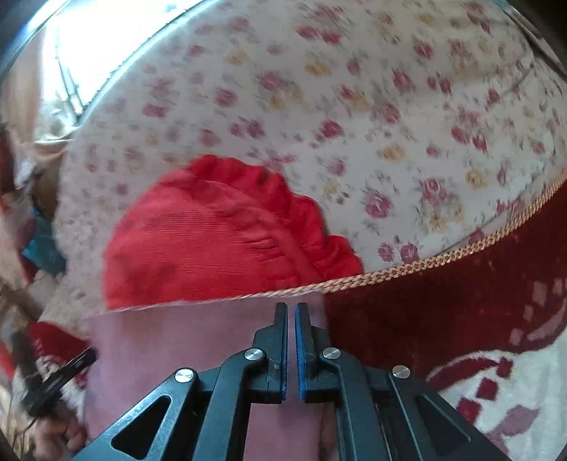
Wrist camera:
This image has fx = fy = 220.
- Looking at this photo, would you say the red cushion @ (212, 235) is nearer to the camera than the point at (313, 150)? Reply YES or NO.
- YES
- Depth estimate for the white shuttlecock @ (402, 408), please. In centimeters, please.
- not in view
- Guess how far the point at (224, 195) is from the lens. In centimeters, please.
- 19.6 centimeters
